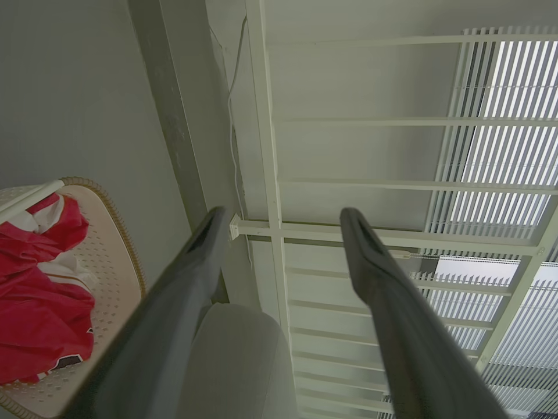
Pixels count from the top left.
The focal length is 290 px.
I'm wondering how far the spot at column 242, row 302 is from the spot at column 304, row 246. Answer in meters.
0.368 m
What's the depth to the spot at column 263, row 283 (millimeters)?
1478 mm
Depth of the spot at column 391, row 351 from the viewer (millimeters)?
65 mm
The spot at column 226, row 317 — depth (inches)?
31.3 in
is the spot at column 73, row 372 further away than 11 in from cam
Yes
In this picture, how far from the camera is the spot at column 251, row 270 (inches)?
53.5 in
